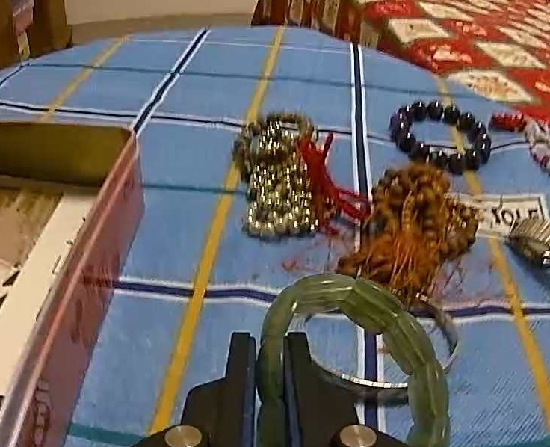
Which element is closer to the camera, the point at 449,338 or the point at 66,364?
the point at 66,364

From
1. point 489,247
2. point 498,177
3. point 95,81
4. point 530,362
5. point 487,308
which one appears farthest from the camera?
point 95,81

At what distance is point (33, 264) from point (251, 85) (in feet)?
0.769

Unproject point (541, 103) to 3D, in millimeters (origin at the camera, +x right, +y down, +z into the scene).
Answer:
(291, -131, 431)

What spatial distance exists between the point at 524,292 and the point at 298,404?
0.179 m

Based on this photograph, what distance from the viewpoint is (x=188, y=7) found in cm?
208.4

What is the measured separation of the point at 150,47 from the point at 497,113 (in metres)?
0.325

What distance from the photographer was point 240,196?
266mm

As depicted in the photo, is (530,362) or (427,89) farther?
(427,89)

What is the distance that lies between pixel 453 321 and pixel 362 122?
0.608 feet

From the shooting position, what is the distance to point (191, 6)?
2.087 meters

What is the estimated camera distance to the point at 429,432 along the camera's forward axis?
0.357 ft

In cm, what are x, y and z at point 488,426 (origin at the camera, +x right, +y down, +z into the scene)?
(8.5, 8.0, 15.6)

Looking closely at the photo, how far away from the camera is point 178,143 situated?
0.303 metres

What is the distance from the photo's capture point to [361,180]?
0.926ft

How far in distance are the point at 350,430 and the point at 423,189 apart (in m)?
0.183

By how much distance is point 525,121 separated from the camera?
12.98 inches

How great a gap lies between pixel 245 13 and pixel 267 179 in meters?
2.176

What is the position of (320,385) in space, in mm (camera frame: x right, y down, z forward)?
(10, 35, 96)

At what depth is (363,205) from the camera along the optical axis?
249 millimetres

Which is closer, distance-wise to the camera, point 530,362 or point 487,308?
point 530,362

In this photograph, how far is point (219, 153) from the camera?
0.973 feet

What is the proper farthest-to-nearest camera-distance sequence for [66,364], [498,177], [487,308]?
[498,177], [487,308], [66,364]
